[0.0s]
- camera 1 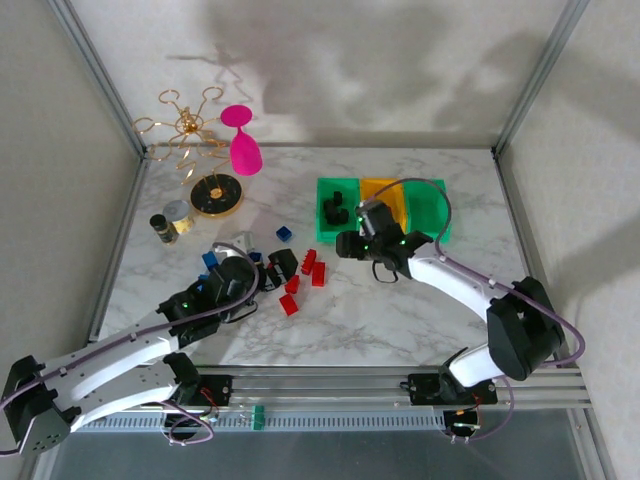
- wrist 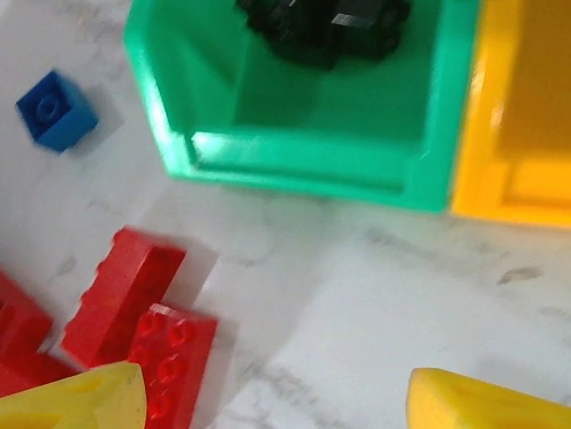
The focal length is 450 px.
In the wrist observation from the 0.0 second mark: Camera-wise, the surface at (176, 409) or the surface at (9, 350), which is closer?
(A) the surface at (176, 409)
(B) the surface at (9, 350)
(A)
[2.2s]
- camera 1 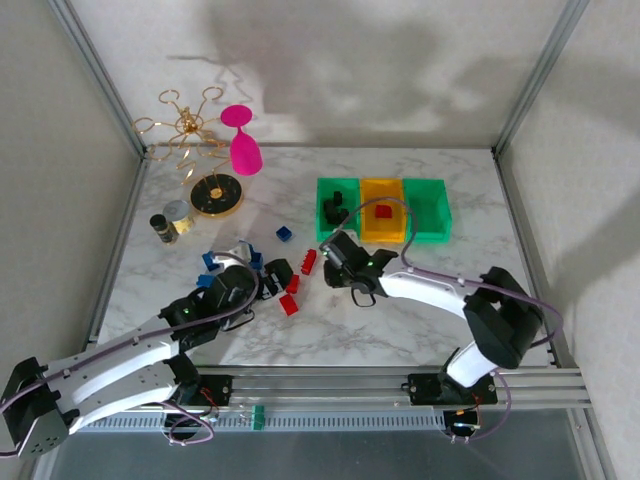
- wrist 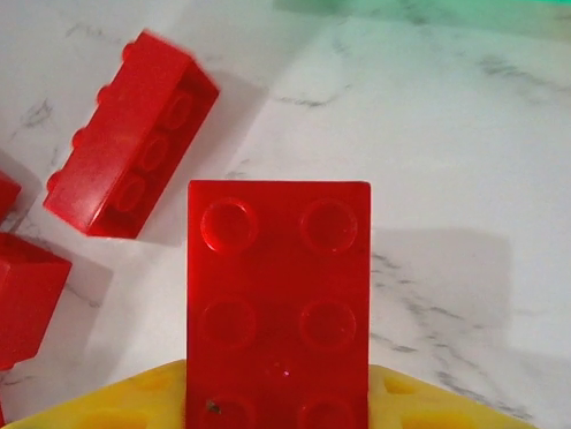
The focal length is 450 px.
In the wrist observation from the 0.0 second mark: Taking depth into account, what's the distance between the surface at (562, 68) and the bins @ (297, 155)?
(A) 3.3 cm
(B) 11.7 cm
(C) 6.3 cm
(B)
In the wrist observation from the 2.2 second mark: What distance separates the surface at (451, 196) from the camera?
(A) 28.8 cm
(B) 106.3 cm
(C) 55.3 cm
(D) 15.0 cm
(D)
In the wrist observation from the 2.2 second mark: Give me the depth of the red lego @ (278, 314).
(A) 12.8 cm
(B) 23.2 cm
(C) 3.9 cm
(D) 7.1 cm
(D)
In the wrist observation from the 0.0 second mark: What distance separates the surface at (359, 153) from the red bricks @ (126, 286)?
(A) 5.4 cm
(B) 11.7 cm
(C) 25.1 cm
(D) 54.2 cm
(B)
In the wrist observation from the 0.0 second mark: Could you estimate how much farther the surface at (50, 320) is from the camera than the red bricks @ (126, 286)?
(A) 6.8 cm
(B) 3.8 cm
(B)
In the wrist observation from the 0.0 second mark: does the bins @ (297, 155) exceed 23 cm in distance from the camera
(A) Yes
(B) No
(B)
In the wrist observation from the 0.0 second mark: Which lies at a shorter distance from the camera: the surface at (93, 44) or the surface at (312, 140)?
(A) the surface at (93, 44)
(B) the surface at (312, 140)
(B)
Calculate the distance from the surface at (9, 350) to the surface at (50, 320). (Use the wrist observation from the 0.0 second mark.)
2.3 cm
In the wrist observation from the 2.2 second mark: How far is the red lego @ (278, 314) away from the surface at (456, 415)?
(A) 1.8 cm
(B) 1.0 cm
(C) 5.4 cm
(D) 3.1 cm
(D)
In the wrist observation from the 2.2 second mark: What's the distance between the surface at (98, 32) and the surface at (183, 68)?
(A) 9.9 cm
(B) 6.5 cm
(B)
